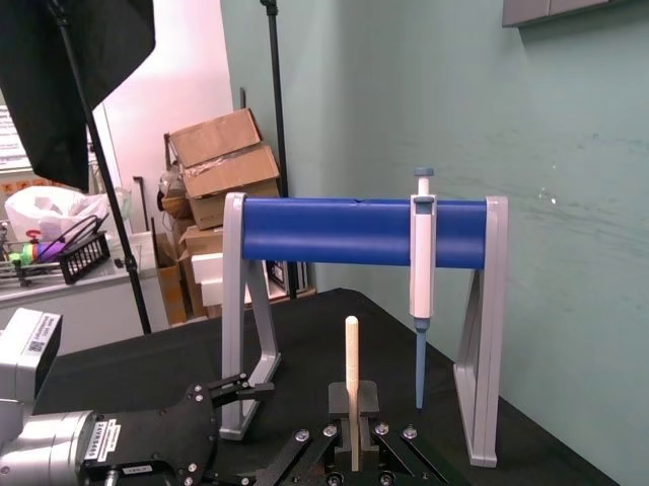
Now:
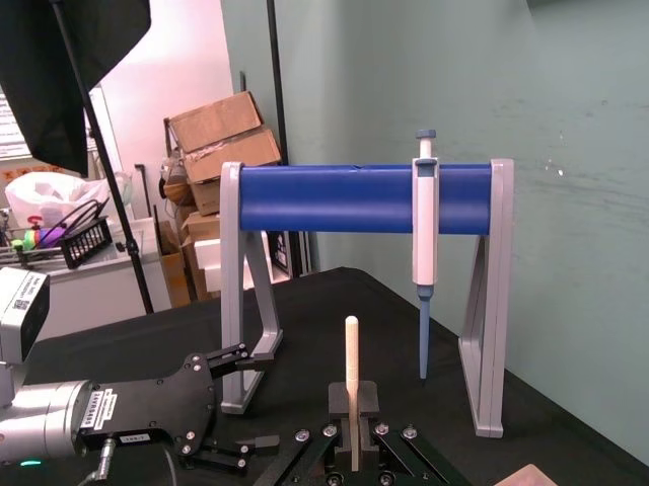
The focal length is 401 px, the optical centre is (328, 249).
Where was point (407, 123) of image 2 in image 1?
[404, 146]
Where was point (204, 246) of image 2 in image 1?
[201, 261]
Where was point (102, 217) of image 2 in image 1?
[101, 232]
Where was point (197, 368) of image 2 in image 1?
[199, 398]
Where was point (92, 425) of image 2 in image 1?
[96, 457]
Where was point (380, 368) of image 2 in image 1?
[377, 393]
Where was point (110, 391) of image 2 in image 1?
[113, 421]
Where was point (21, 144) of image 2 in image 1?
[22, 157]
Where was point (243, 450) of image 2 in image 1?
[244, 482]
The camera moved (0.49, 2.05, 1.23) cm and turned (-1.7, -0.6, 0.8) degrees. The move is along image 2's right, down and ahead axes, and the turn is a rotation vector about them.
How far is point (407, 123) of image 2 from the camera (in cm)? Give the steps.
In image 1: (404, 146)
Lens distortion: small
Corrected for the turn = (404, 146) rotated by (1.7, 0.6, -0.8) degrees = (407, 132)
Parallax in y = 132 - 123 = 9 px, too small to triangulate
Estimated depth ≈ 102.0 cm
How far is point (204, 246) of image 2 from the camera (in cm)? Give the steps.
In image 1: (201, 261)
Lens distortion: small
Corrected for the turn = (201, 261) rotated by (1.7, 0.6, -0.8) degrees = (206, 251)
Parallax in y = 251 - 246 = 5 px, too small to triangulate
Estimated depth ≈ 165.9 cm
